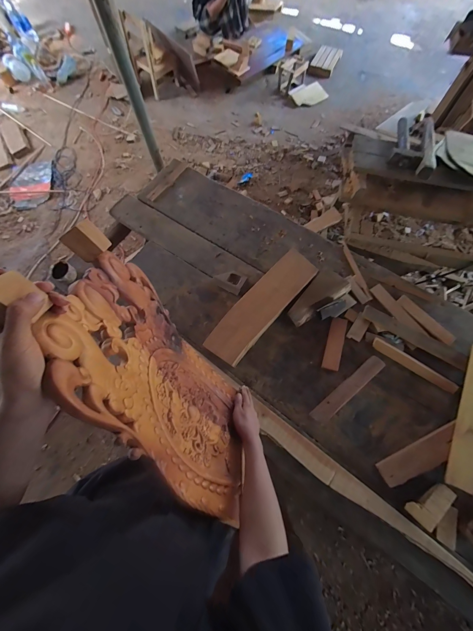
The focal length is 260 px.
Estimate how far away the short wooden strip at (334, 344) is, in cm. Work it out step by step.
Edge pixels: (339, 318), (329, 370)
Physical size ≈ 18.5 cm
Size in the image = √((339 - 329)² + (370 - 318)²) = 53 px
Distance from the camera = focal length × physical size / size in the image = 260 × 18.5 / 53 = 90.8 cm
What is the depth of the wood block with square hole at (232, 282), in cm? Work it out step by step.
Edge pixels: (213, 276), (241, 290)
Physical size ≈ 11.8 cm
Size in the image = √((241 - 213)² + (290 - 276)²) = 31 px
Distance from the camera = focal length × physical size / size in the image = 260 × 11.8 / 31 = 99.0 cm
